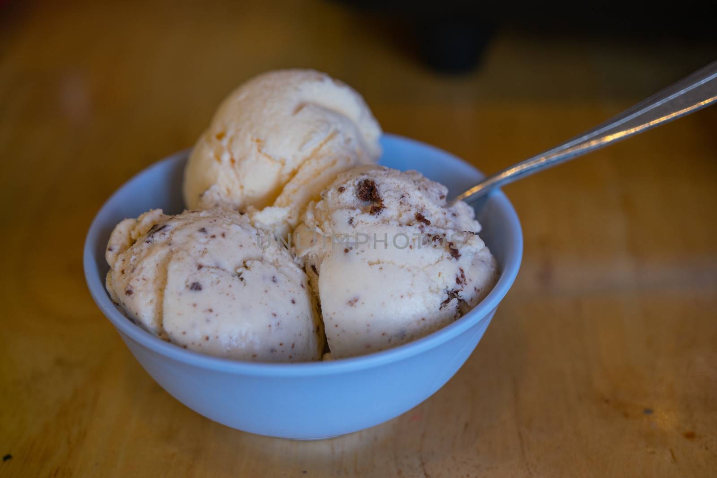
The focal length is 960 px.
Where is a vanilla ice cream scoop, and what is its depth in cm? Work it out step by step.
Position in the image: (213, 286)
Endpoints: (110, 241), (322, 333)
Apparent size = √((322 - 110)² + (333 - 241)²) = 231 px
Physical size ≈ 6.4 cm
Distance = focal length × physical size / apparent size = 960 × 6.4 / 231 = 26.6 cm
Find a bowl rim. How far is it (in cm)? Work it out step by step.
Position in the image: (304, 366)
Endpoints: (104, 312), (509, 287)
Apparent size = √((509 - 104)² + (312 - 287)²) = 406 px
Physical size ≈ 10.5 cm
Distance = focal length × physical size / apparent size = 960 × 10.5 / 406 = 24.8 cm
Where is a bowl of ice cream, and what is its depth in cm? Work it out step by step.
Position in the image: (306, 382)
Endpoints: (120, 332), (493, 314)
Apparent size = √((493 - 120)² + (332 - 314)²) = 373 px
Physical size ≈ 10.0 cm
Distance = focal length × physical size / apparent size = 960 × 10.0 / 373 = 25.7 cm
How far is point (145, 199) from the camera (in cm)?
32.1
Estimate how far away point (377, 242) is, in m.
0.267
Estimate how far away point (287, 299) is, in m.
0.267
